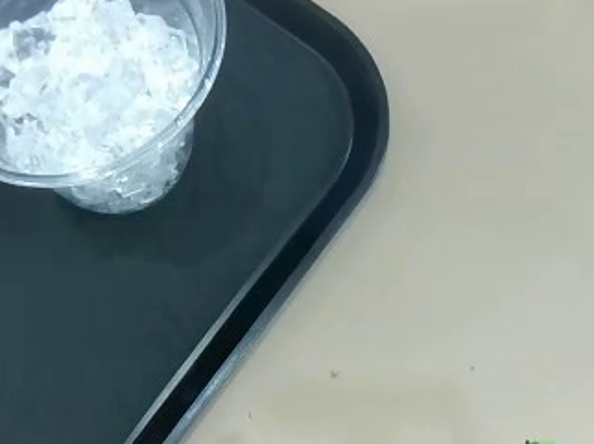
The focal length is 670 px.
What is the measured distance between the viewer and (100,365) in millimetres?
259

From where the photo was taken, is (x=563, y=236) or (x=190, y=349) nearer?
(x=190, y=349)

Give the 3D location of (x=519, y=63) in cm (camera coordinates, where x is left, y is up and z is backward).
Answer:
(-11.2, 8.1, -31.3)

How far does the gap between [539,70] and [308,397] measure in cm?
19.6

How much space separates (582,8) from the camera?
326mm

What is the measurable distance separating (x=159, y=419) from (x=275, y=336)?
0.059 m

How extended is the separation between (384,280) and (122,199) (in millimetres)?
115

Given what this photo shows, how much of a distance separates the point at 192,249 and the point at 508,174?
149mm

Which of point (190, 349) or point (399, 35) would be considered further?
point (399, 35)

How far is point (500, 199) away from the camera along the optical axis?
29.6 cm

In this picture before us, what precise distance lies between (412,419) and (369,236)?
0.081 m

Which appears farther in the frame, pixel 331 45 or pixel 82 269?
pixel 331 45

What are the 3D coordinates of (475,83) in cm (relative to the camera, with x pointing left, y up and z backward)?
(-8.6, 6.8, -30.8)

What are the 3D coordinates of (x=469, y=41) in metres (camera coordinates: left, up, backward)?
(-0.085, 0.090, -0.312)

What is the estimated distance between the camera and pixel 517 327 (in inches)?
11.16

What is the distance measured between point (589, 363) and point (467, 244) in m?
0.083

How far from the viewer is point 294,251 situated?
0.274 meters

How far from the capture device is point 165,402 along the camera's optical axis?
25.8 cm

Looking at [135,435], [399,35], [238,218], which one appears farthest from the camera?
[399,35]

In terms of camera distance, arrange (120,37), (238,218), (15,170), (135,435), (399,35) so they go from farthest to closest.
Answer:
(399,35), (238,218), (135,435), (120,37), (15,170)

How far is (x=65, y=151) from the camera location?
0.620 feet

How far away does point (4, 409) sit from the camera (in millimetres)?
250

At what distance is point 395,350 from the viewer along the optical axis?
275mm
